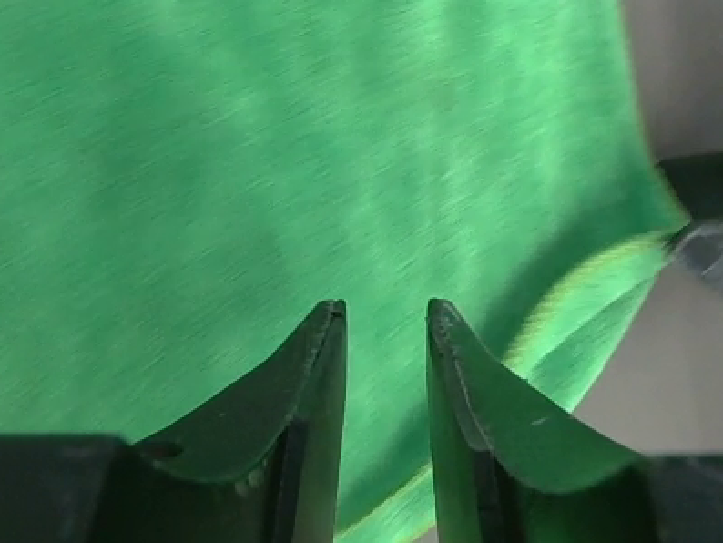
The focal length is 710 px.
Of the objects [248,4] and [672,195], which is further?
[672,195]

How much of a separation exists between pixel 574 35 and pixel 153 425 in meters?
0.169

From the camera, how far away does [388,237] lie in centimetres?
19.5

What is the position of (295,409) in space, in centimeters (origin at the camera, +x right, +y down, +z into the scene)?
(-0.8, 1.7, 9.1)

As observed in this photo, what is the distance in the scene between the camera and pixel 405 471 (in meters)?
0.200

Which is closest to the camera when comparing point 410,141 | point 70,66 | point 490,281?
point 70,66

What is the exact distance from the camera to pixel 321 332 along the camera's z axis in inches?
4.88

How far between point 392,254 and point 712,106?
0.161 meters

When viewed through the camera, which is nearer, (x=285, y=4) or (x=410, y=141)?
(x=285, y=4)

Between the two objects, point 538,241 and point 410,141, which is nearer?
point 410,141

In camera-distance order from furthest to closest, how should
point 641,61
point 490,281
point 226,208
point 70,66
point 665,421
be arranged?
point 665,421 → point 641,61 → point 490,281 → point 226,208 → point 70,66

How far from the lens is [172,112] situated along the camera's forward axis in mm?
158

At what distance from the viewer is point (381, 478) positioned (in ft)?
0.654

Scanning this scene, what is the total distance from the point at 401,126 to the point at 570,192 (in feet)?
0.228

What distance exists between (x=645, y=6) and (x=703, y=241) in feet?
0.313

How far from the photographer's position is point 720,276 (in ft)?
0.655

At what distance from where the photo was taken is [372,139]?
0.187m

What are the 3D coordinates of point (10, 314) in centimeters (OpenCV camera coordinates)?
(-7.2, 0.9, 14.7)

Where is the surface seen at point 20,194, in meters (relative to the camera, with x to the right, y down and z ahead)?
(-0.069, -0.016, 0.145)

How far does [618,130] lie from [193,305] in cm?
15.5

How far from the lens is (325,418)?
89mm

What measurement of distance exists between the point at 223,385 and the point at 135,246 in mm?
40

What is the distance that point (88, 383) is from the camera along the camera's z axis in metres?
0.158
